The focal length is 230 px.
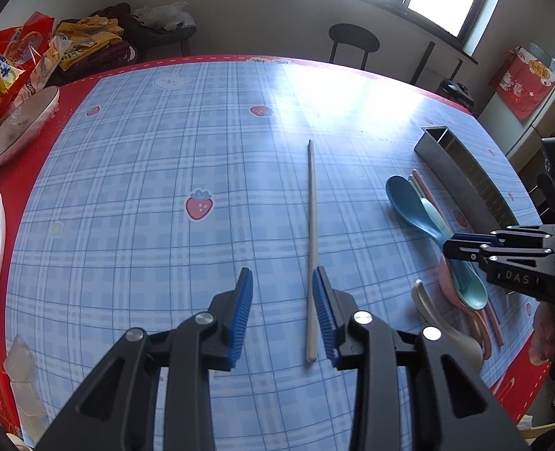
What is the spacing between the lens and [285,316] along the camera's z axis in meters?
0.162

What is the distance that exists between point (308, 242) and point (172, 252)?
112 millimetres

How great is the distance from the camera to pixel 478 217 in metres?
0.229

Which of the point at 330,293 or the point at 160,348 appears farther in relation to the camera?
the point at 330,293

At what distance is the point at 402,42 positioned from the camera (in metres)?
0.895

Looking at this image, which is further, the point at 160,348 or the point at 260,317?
the point at 260,317

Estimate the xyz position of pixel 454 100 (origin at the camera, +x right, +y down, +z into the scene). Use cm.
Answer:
(103.6, -72.2, 91.9)

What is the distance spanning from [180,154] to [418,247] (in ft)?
0.880

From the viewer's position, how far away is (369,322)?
0.240 feet

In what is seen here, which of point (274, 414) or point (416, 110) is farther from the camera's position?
point (416, 110)

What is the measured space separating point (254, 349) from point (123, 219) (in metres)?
0.155

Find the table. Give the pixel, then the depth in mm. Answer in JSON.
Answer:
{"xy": [131, 163], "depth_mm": 207}

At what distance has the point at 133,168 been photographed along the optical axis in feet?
0.670

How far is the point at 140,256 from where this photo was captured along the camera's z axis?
165mm

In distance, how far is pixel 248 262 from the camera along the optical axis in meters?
0.179

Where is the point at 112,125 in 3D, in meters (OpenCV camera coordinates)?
(-0.220, -0.130, 0.232)

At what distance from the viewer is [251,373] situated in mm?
138

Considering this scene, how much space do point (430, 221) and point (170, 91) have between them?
0.386 metres

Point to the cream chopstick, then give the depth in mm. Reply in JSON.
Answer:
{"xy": [311, 240], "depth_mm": 192}
